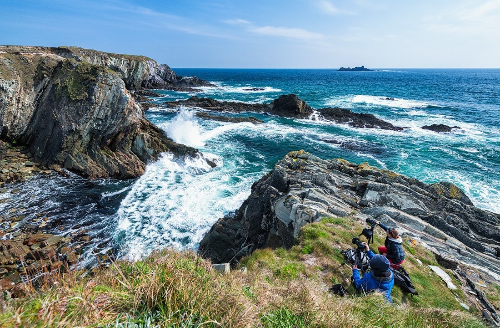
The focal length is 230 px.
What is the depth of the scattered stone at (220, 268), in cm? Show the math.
Edge pixels: (212, 267), (229, 266)
Actual size ≈ 37.5 cm
Size in the image = √((229 − 212)² + (267 − 266)²) = 17 px
Depth = focal length × actual size / size in the image = 230 × 37.5 / 17 = 507.4 cm
